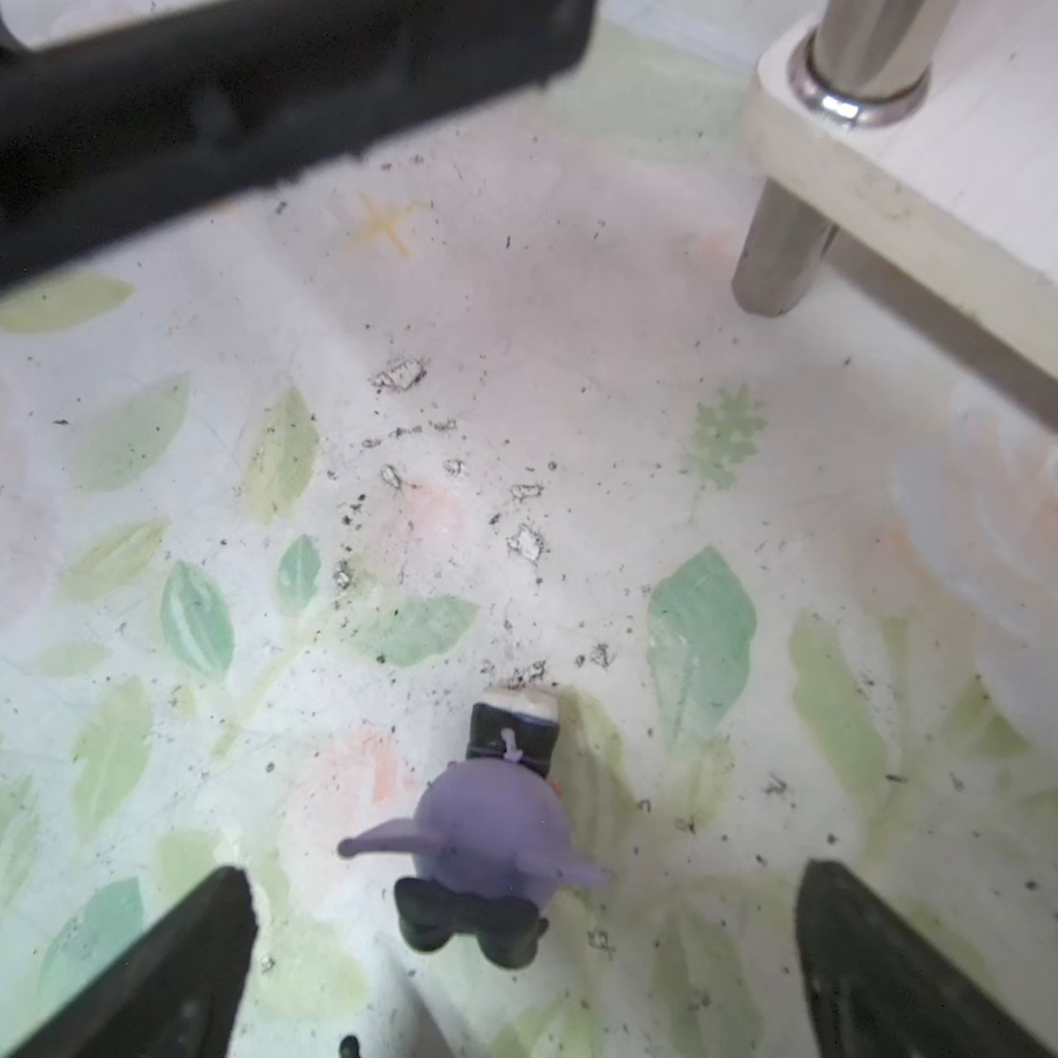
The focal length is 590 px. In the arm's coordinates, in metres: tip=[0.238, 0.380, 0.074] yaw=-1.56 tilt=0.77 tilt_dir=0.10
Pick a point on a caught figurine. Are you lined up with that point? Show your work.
Caught figurine: at (486, 834)
Spot straight below the gripper: (532, 865)
Error right in the image ≈ -0.009 m
Error up in the image ≈ 0.005 m
Image right, in the arm's axes = (cos(yaw), sin(yaw)) = (cos(-1.56), sin(-1.56)) = (0.011, -1.000)
Image up, in the arm's axes = (-sin(yaw), cos(yaw)) = (1.000, 0.011)
Move = error right * image right + error up * image up = -0.009 * (0.011, -1.000) + 0.005 * (1.000, 0.011) = (0.005, 0.009) m
New position = tip + move = (0.238, 0.380) + (0.005, 0.009) = (0.243, 0.389) m
Distance to move = sqrt(0.005^2 + 0.009^2) = 0.010 m
Lined up (within 0.02 m)? 0.010 < 0.02, so yes
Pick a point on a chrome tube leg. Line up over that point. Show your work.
Chrome tube leg: at (787, 237)
Spot straight below the gripper: (532, 865)
Error right in the image ≈ 0.074 m
Error up in the image ≈ 0.150 m
Image right, in the arm's axes = (cos(yaw), sin(yaw)) = (cos(-1.56), sin(-1.56)) = (0.011, -1.000)
Image up, in the arm's axes = (-sin(yaw), cos(yaw)) = (1.000, 0.011)
Move = error right * image right + error up * image up = 0.074 * (0.011, -1.000) + 0.150 * (1.000, 0.011) = (0.151, -0.072) m
New position = tip + move = (0.238, 0.380) + (0.151, -0.072) = (0.389, 0.308) m
Distance to move = sqrt(0.151^2 + (-0.072)^2) = 0.167 m
Already lined up (within 0.02 m)? 0.167 >= 0.02, so no
